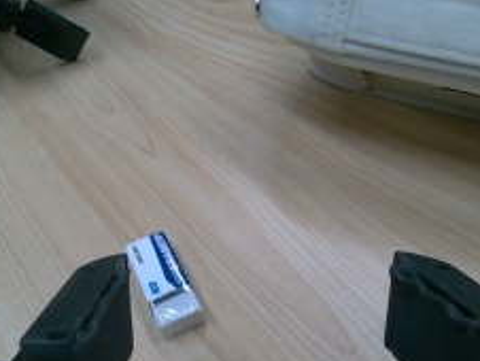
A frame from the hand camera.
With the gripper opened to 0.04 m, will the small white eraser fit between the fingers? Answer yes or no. Yes.
